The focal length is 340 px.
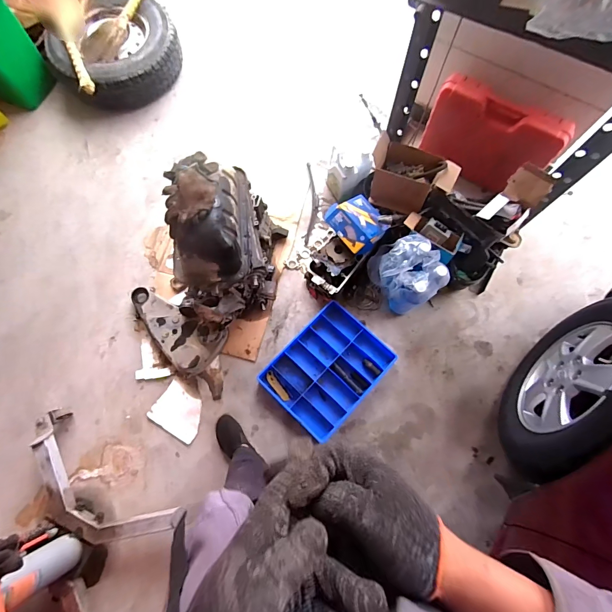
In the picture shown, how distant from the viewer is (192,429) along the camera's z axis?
1.320 metres

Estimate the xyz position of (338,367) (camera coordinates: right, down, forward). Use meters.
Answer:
(0.128, 0.246, 1.374)

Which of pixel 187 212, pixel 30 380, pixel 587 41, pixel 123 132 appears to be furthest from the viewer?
pixel 123 132

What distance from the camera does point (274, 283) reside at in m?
1.486

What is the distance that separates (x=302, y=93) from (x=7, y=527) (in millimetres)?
2163

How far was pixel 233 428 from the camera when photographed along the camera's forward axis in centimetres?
129.3

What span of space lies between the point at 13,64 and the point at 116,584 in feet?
7.311

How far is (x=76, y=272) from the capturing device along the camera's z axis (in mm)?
1516

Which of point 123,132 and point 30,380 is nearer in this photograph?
point 30,380

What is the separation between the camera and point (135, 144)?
1.717m

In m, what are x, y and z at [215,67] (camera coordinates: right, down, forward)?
(-0.476, -1.256, 1.818)

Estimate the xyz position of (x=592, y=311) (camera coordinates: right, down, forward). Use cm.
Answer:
(99.5, 1.8, 119.5)

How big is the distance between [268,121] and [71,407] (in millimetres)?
1544

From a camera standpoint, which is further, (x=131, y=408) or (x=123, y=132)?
(x=123, y=132)

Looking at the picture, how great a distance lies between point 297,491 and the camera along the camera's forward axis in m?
0.267

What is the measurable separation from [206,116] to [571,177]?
1615 millimetres

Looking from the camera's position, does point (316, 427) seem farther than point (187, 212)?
Yes

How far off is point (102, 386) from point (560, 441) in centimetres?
154.7

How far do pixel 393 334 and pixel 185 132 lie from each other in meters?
1.421

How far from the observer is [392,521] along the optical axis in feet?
0.831

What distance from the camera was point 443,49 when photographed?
128.6 cm

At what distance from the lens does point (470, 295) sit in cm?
149.6

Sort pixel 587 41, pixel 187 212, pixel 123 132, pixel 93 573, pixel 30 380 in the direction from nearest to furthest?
pixel 587 41
pixel 187 212
pixel 93 573
pixel 30 380
pixel 123 132
